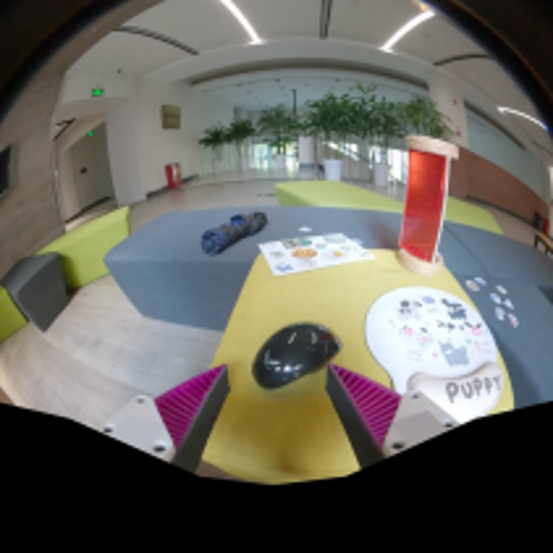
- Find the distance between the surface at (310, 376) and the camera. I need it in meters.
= 0.226
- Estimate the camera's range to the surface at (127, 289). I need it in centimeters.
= 79.8
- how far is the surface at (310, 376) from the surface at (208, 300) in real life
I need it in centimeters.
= 55.6
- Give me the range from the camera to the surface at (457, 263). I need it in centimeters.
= 50.0
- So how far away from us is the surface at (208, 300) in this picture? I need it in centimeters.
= 71.8
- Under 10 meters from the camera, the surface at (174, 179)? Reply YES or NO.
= YES
